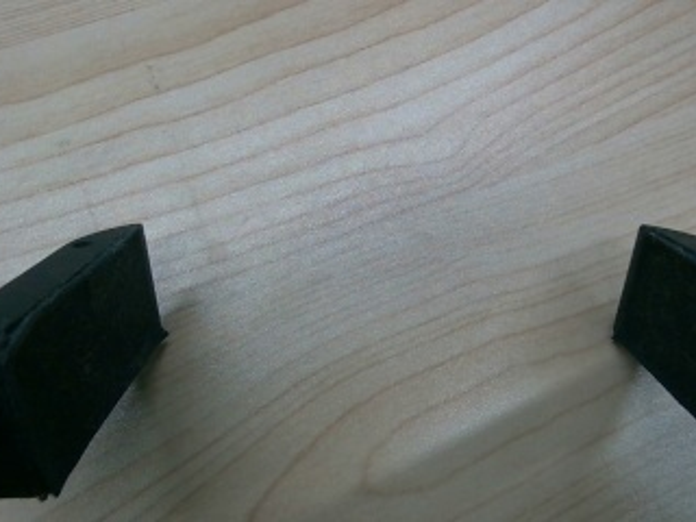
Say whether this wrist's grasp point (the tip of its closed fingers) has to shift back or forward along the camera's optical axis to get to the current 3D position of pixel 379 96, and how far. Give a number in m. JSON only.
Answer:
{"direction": "forward", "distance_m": 0.031}

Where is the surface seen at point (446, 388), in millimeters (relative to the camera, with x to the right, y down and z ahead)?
(26, 33, 123)

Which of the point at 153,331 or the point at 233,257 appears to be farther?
the point at 233,257

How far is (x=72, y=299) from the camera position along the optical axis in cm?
6.9

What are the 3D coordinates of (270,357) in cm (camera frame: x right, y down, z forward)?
(-2.0, 2.5, 12.4)

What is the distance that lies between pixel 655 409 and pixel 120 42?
18.5 centimetres

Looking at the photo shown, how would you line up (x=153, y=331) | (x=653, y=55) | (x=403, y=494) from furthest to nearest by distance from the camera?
(x=653, y=55)
(x=403, y=494)
(x=153, y=331)

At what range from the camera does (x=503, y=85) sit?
0.475 feet

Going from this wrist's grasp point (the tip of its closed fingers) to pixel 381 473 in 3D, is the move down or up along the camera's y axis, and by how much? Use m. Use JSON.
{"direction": "down", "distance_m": 0.051}

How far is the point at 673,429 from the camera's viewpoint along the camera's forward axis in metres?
0.121

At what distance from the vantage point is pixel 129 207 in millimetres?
133

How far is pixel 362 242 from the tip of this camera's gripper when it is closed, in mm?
23

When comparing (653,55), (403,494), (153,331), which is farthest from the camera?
(653,55)

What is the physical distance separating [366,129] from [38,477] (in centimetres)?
11.2

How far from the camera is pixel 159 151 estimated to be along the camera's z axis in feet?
0.448

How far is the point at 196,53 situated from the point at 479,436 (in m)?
0.137

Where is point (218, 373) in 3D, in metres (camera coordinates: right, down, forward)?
(-0.033, 0.029, 0.123)

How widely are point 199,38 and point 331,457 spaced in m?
0.128

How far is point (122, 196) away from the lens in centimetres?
13.3

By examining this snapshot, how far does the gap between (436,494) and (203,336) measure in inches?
2.83

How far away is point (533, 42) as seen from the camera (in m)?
0.149

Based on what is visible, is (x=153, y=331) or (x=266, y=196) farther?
(x=266, y=196)

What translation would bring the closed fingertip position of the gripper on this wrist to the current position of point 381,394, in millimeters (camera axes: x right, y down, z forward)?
(-4, 33, 11)

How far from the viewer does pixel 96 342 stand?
0.244 feet

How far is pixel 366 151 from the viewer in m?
0.138

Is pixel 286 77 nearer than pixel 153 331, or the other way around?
pixel 153 331

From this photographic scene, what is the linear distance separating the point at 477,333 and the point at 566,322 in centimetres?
2.5
